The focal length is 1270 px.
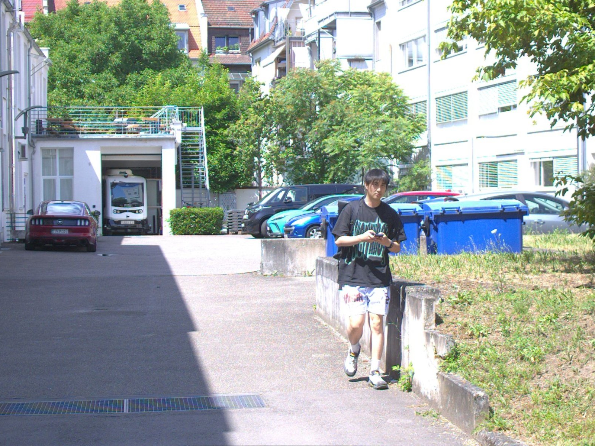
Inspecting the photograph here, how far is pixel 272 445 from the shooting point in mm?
8276

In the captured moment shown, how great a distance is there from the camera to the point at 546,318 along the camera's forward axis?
9.53 metres

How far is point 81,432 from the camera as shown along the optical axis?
28.5 feet

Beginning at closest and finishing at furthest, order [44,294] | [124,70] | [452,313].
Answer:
[452,313]
[44,294]
[124,70]

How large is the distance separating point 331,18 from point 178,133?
2074cm

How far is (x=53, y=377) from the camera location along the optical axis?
11285mm

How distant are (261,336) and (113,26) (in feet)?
222

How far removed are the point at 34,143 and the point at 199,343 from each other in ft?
116

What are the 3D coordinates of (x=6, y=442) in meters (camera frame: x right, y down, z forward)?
(-1.92, 1.44, 8.40)

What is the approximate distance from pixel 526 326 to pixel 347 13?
2283 inches

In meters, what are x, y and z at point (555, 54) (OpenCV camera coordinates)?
(2.43, -1.58, 12.07)

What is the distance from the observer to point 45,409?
963 centimetres

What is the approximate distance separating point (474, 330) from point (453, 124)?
48.8 meters

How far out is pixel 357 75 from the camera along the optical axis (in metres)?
59.3

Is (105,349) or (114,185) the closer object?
(105,349)

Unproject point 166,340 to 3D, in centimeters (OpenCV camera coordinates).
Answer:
(-142, 125, 1370)

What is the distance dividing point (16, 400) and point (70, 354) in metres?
2.61

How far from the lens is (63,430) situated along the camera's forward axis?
8831 mm

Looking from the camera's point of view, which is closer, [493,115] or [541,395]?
[541,395]

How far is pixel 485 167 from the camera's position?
53423 mm

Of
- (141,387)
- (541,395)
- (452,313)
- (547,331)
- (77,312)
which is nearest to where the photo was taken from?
(541,395)

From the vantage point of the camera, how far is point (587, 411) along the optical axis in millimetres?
7928

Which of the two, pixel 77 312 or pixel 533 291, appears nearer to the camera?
pixel 533 291
